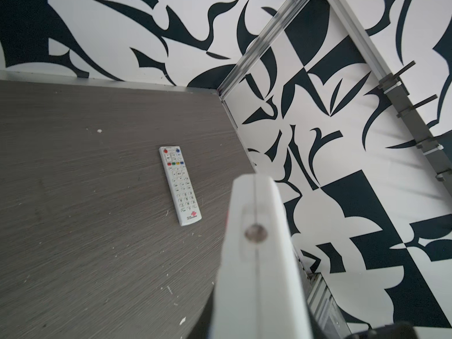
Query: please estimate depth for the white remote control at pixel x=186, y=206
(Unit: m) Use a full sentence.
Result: From the lens, the white remote control at pixel x=186, y=206 is about 0.439 m away.
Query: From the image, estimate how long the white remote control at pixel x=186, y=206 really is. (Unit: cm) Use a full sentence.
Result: The longest measurement of the white remote control at pixel x=186, y=206 is around 18.3 cm.
